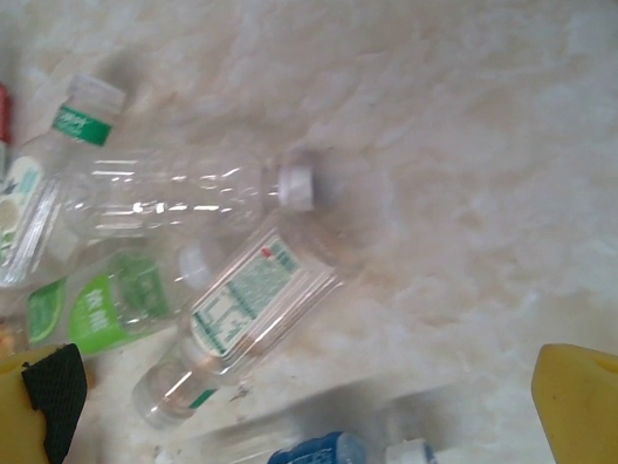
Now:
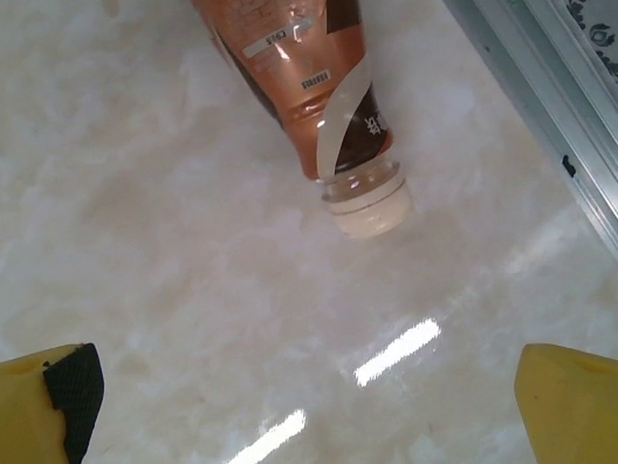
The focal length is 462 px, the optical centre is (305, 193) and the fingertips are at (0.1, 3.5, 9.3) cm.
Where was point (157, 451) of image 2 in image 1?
[467, 287]
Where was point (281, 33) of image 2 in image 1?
out of view
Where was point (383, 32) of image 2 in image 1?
out of view
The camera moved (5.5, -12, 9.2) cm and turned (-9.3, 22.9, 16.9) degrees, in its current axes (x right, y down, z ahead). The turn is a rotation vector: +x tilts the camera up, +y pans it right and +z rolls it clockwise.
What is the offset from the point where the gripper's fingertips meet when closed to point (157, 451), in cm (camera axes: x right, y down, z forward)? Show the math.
Match in image 1: (467, 287)
Lens distortion: small
Without the rotation = (467, 287) rotated by (9.3, -22.9, -16.9) degrees = (285, 187)
Parallax in y = 187 − 451 = -264 px
Pixels from centre = 187 − 193 = -6 px
Depth = (focal length × move down − pixels from centre × move ahead) / parallax = (462 × (-12) − (-6) × 9.2) / (-264) = (-5544 − (-55.2)) / (-264) = -5488.8 / (-264) = 20.8 cm
Right of the camera ≈ -6.8 cm
Down from the camera ≈ 11.8 cm
From the fingertips = (right, down, depth) − fingertips = (-6.8, 11.8, 20.8) − (0.1, 3.5, 9.3) = (-6.9, 8.3, 11.5) cm
Between the fingers? no
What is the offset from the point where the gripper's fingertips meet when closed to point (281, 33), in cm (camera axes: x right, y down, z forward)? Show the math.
Match in image 1: out of view, so can't triangulate
Estimated depth ≈ 15.2 cm
Right of the camera = (x − centre x) × depth / focal length = (281 − 305) × 15.2 / 462 = -0.8 cm
Down from the camera = (y − centre y) × depth / focal length = (33 − 193) × 15.2 / 462 = -5.3 cm
From the fingertips = (right, down, depth) − fingertips = (-0.8, -5.3, 15.2) − (0.1, 3.5, 9.3) = (-0.9, -8.8, 5.9) cm
Between the fingers? no
